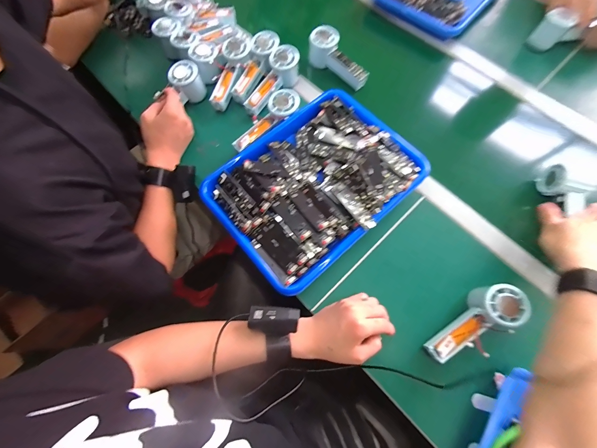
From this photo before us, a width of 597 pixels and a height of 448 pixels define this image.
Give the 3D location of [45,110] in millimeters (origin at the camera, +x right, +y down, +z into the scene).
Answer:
(-272, -122, 275)

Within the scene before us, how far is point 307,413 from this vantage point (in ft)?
1.354

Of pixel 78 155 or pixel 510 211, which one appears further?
pixel 510 211

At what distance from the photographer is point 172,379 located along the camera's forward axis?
335 millimetres

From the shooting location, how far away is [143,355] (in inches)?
12.77

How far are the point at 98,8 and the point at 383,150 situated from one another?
28.09 inches

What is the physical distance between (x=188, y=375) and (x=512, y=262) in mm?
533

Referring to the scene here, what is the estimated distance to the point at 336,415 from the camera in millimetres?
416

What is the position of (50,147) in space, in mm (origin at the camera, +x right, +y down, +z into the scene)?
(-253, -77, 260)

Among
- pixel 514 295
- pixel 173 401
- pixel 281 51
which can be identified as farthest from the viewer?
pixel 281 51

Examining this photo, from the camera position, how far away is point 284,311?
35.1 cm

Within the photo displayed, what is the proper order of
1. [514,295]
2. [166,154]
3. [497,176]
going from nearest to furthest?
1. [514,295]
2. [166,154]
3. [497,176]

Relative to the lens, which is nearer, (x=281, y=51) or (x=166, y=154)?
(x=166, y=154)

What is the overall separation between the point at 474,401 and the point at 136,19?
1.062 m

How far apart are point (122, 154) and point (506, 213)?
0.751m

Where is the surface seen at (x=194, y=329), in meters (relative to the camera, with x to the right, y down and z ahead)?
(-0.150, 0.152, 0.368)

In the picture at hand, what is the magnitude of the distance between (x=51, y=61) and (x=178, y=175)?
8.49 inches

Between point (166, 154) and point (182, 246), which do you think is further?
point (182, 246)

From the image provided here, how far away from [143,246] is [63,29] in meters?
0.496

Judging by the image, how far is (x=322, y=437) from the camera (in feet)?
1.313

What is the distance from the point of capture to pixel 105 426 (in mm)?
242

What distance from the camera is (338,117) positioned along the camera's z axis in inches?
18.75

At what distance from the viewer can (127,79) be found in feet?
1.911
